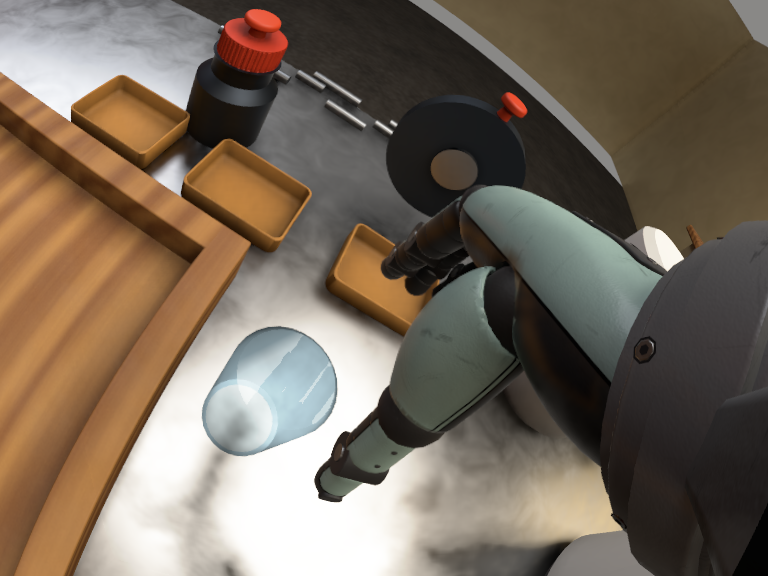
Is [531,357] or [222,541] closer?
[531,357]

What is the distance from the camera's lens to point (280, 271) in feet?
1.297

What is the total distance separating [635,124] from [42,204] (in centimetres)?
730.4

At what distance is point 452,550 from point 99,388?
0.355 m

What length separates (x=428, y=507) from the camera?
355 millimetres

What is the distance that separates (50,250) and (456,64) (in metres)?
4.259

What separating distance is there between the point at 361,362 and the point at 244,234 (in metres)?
0.174

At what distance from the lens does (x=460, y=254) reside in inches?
7.75

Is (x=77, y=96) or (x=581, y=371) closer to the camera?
(x=581, y=371)

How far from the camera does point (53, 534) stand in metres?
0.146

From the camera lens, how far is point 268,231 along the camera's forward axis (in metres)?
0.406

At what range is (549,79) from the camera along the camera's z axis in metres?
5.355

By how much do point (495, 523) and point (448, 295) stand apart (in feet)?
1.333

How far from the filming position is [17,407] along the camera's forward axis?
0.188 meters

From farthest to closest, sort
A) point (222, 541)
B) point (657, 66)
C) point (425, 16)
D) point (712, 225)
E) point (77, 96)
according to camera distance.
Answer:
point (657, 66) > point (425, 16) > point (712, 225) > point (77, 96) > point (222, 541)

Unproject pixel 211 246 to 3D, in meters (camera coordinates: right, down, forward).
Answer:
(-0.138, -0.033, 0.299)

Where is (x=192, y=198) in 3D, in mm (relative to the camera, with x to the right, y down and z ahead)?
(-190, -89, 359)

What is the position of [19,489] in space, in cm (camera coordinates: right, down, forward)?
(-24.6, 13.6, 16.4)

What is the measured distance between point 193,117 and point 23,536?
0.432m

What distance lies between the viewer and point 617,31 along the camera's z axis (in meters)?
4.391

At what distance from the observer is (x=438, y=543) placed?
0.340 meters

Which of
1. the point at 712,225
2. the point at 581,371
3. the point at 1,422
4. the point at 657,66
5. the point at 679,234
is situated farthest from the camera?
the point at 657,66

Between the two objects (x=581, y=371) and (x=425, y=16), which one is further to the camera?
(x=425, y=16)
